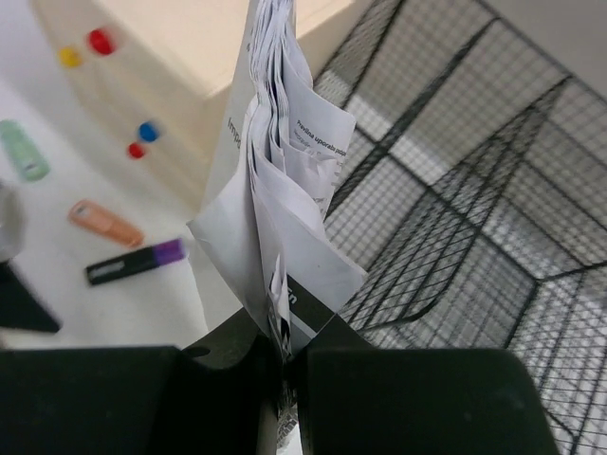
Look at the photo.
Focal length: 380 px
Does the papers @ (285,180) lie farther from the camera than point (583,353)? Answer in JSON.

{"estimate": false}

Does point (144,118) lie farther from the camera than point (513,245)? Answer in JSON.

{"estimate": false}

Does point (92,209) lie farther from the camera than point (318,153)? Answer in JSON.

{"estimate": true}

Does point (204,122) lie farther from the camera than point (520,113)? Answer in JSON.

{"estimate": false}

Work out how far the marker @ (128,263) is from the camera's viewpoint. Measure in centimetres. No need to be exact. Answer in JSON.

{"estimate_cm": 41}

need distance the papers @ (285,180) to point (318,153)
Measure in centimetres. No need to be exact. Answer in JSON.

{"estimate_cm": 2}

